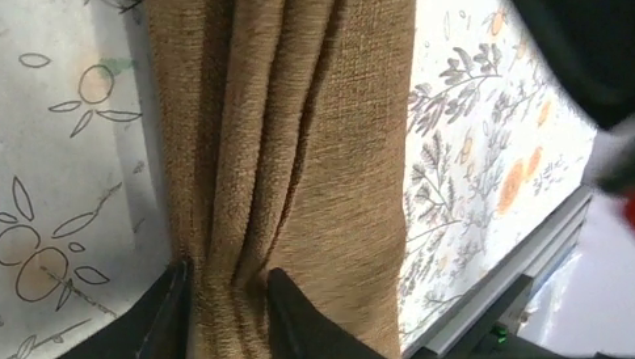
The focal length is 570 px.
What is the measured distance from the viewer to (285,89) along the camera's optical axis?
0.425 ft

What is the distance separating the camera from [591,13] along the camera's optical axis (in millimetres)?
69

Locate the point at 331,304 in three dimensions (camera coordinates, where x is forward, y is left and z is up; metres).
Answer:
(0.178, -0.004, -0.039)

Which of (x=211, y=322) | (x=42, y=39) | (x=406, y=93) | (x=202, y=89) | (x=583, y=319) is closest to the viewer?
(x=42, y=39)

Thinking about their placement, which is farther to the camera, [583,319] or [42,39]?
[583,319]

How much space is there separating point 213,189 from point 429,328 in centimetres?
24.8

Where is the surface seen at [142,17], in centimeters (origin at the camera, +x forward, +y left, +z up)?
(11.6, 3.7, 3.4)

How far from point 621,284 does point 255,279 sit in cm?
65.3

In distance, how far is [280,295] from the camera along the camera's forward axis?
0.386 feet

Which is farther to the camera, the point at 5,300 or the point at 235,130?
the point at 235,130

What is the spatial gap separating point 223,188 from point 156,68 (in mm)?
31

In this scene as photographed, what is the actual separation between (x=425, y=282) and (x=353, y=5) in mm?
209

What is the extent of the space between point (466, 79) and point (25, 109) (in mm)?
215

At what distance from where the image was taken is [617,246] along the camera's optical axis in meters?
0.677

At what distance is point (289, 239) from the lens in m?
0.152

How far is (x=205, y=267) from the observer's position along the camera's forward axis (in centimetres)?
13.9

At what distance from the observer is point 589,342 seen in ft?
2.364

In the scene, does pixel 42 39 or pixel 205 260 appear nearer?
pixel 42 39

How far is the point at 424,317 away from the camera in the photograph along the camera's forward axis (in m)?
0.334

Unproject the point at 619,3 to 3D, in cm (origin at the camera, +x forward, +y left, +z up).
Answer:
(6.8, -3.3, 1.9)

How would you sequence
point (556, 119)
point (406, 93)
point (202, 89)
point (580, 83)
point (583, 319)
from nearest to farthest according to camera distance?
point (580, 83) → point (202, 89) → point (406, 93) → point (556, 119) → point (583, 319)

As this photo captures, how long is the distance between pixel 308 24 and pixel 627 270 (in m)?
0.662

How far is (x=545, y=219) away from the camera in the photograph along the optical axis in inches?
20.70
